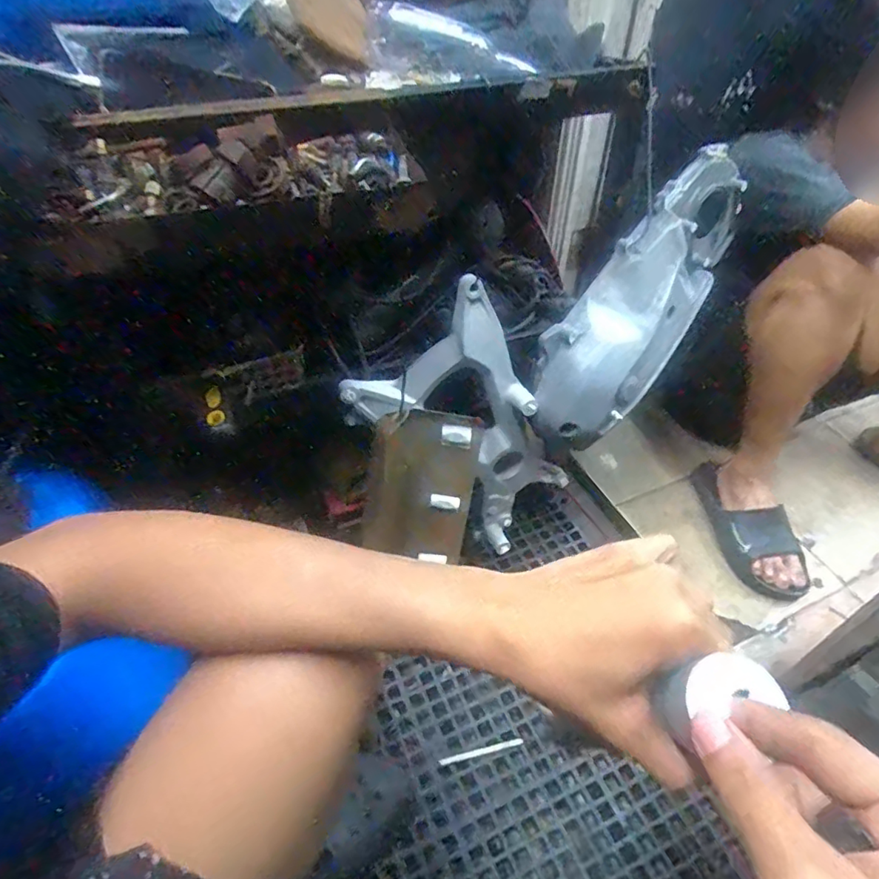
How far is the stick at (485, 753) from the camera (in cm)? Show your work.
Endpoints: (438, 763), (523, 741)
Real size: about 12.3 cm
Size in pixels = sqrt((523 - 438)^2 + (763 - 741)^2) = 88 px
Focal length: about 550 px
Distance from the camera = focal length * real size / size in pixels = 550 * 12.3 / 88 = 76.9 cm
